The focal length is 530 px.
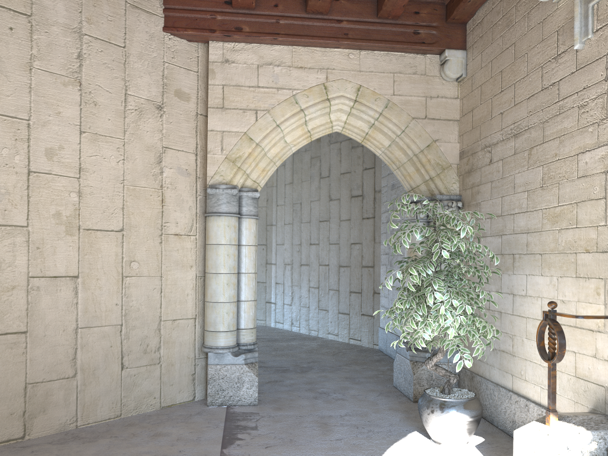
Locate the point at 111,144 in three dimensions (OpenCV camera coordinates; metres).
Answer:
(-1.38, -0.78, 3.78)

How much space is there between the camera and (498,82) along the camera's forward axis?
3822mm

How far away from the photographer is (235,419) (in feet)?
12.6

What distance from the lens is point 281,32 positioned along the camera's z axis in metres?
4.21

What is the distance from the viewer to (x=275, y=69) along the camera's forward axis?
4325 millimetres

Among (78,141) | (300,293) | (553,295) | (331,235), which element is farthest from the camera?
(300,293)

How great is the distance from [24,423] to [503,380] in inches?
126

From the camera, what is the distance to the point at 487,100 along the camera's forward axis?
13.1ft

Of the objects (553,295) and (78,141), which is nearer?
(553,295)

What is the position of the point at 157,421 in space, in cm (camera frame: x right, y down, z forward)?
(-105, 121, 376)

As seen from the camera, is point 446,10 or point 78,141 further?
point 446,10

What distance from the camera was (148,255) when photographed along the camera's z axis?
4.01m

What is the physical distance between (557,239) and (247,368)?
2452mm

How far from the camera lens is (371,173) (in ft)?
23.5

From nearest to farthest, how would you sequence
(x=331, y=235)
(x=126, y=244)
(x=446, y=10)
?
1. (x=126, y=244)
2. (x=446, y=10)
3. (x=331, y=235)

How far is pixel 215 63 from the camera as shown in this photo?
427cm

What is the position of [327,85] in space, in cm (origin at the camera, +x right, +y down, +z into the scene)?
(20, -139, 437)

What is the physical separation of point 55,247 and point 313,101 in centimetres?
229

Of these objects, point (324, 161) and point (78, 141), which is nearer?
point (78, 141)

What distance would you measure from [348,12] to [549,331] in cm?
300

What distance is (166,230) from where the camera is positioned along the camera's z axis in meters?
4.12

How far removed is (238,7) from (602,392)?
3641 millimetres

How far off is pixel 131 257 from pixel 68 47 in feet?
4.92
